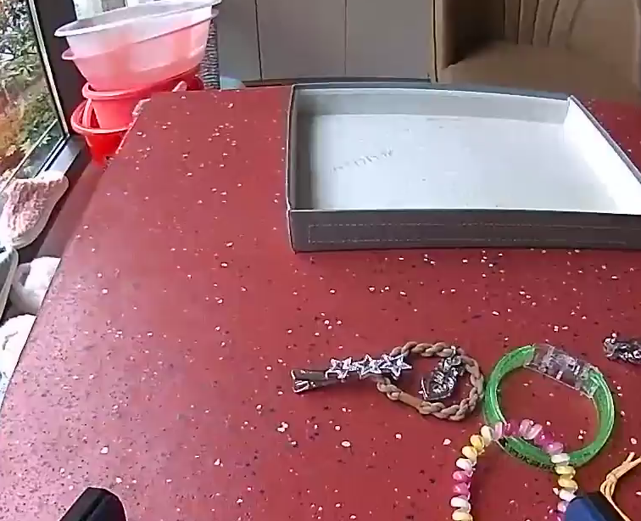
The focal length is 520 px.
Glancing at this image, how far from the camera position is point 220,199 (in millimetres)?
406

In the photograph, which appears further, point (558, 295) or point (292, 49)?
point (292, 49)

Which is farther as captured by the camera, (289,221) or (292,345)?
(289,221)

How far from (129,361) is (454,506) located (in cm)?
19.8

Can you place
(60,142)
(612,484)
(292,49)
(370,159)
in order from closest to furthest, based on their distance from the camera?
1. (612,484)
2. (370,159)
3. (60,142)
4. (292,49)

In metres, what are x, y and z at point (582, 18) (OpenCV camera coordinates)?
(0.588, -0.585, 1.012)

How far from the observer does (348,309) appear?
1.037 ft

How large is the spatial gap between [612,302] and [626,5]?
0.96m

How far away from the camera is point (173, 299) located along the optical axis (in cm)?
32.5

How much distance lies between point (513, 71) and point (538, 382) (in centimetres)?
84.6

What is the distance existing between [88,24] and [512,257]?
1197 millimetres

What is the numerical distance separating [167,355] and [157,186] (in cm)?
18.4

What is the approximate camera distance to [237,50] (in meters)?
1.67

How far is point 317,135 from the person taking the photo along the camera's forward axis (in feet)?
1.55

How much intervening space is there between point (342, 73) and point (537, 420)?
1665 millimetres

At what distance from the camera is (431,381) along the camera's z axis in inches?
10.67

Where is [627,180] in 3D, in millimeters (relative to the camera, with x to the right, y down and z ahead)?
(263, -79, 397)

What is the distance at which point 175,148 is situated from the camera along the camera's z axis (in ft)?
1.55

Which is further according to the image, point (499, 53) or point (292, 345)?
point (499, 53)

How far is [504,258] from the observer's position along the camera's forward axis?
0.35 m

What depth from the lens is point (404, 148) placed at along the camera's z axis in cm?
45.1

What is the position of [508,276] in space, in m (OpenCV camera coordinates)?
(0.126, 0.008, 0.336)

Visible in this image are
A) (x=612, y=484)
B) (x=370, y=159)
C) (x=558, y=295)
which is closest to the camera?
(x=612, y=484)
